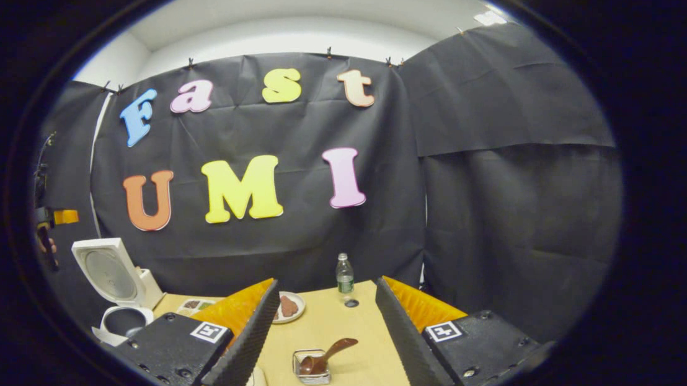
lens-to-point at (354,118) distance	99 cm
real distance the point at (337,199) to the point at (286,196)	23 cm
the point at (451,76) compared to the point at (242,302), nearer	The point at (242,302)
proximity winner the point at (213,146) vs the point at (447,145)	The point at (213,146)
lens-to-point at (286,196) distance	84 cm
the point at (337,199) depth	90 cm
point-to-point distance the point at (354,118)–the point at (213,146)	72 cm
